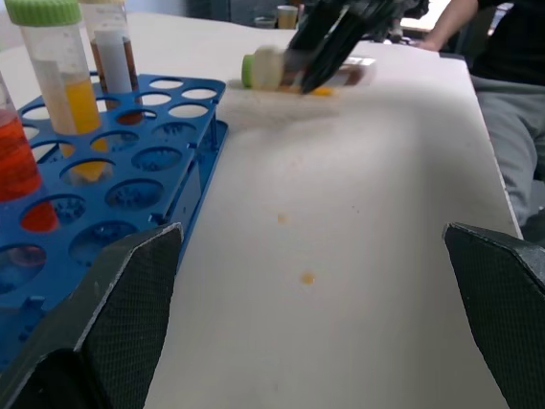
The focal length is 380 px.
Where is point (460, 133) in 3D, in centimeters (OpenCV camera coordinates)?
(18.5, -7.0, 36.5)

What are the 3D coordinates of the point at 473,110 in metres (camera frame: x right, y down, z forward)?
(0.226, -0.106, 0.417)

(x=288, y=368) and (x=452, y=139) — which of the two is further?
(x=452, y=139)

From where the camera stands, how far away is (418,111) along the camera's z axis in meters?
0.402

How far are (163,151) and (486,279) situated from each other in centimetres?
19.3

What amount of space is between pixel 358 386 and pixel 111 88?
26.5 cm

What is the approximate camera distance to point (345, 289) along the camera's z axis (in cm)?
20.0

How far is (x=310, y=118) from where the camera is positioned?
14.72 inches

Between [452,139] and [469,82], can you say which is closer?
[452,139]

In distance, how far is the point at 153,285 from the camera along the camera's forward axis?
0.266 ft

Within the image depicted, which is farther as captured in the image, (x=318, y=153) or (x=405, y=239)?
(x=318, y=153)

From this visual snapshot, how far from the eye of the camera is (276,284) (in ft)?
0.661

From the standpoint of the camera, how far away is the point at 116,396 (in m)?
0.064

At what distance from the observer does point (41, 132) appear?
0.237 metres

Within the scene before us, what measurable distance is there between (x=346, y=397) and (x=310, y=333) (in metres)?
0.033

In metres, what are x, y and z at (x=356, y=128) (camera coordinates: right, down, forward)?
(0.081, -0.073, 0.361)

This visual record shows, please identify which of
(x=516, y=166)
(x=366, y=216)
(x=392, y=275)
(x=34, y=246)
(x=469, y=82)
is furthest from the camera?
(x=516, y=166)

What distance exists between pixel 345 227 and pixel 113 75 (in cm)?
20.5

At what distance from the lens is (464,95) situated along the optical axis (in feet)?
1.494

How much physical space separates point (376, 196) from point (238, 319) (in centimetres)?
14.1

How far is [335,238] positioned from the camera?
233 millimetres

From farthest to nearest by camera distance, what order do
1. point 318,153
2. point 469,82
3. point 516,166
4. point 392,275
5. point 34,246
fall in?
point 516,166
point 469,82
point 318,153
point 392,275
point 34,246

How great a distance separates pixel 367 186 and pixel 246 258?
11.6 cm
